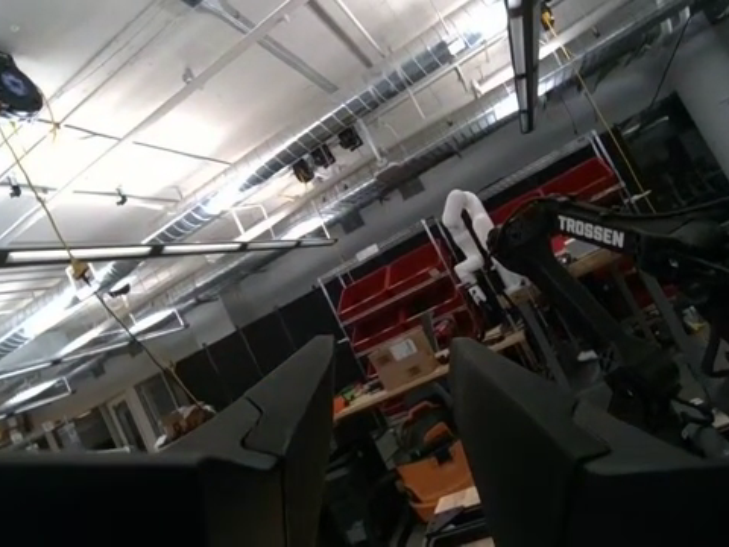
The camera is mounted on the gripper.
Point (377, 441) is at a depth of 3.35 metres.
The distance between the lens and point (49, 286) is 4.52 metres.
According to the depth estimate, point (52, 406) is 4.93 metres from the camera.
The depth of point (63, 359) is 4.99 metres.
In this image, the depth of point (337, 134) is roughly 4.35 metres.
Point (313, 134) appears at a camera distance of 3.98 metres.
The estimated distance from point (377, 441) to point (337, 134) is 2.59 metres.
